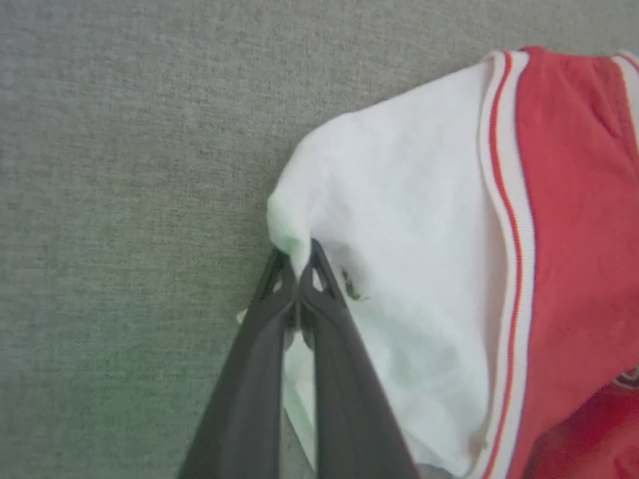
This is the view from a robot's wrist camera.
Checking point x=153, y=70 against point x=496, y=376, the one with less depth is point x=153, y=70.
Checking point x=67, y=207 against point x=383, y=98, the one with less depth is point x=67, y=207.
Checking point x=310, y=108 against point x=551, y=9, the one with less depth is point x=310, y=108.
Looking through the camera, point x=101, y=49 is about 88 millimeters away.
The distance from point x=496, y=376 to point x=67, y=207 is 153 millimeters.
